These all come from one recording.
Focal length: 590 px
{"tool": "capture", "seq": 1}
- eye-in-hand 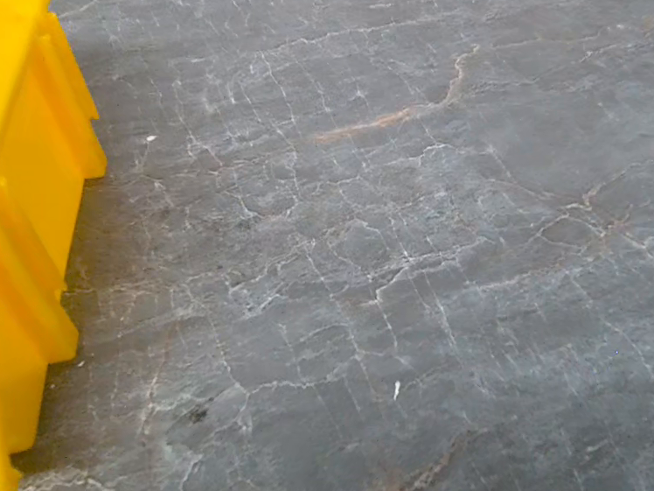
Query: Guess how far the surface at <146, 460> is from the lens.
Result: 21.1 cm
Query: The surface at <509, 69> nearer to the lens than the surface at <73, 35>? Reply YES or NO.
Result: YES
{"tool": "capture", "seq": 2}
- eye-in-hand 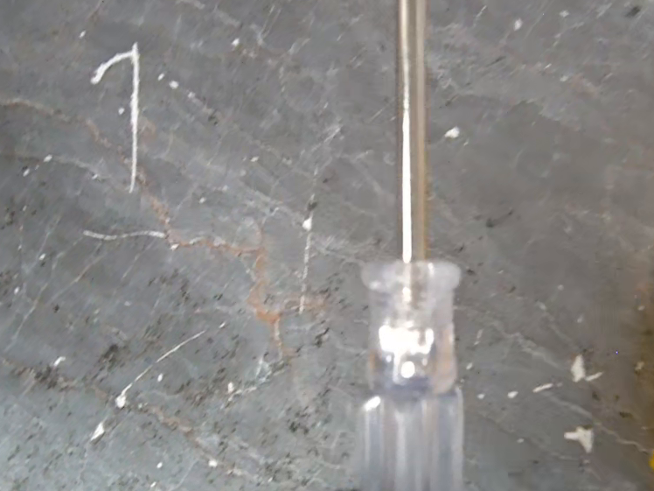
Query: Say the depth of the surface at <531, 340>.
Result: 23.7 cm
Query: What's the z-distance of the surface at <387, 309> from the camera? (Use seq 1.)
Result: 23.5 cm
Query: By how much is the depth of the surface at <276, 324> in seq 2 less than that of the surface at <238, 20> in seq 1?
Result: 12.7 cm
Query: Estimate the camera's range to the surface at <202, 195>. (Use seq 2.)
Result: 26.5 cm
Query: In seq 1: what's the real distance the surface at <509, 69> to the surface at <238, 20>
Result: 17.2 cm
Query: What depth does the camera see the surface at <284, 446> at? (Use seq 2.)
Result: 23.5 cm
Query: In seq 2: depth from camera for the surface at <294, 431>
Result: 23.6 cm
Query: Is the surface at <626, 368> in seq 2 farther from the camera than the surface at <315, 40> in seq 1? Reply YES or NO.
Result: NO
